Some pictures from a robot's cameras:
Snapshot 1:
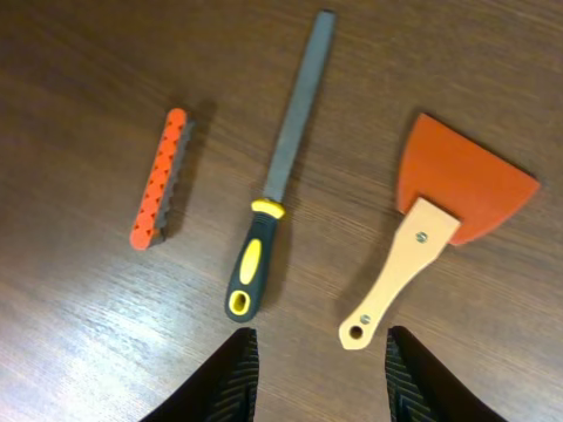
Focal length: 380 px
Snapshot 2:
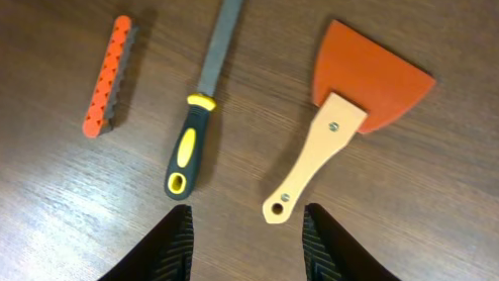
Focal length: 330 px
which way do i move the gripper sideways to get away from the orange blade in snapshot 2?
left
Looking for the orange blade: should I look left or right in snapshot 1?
right
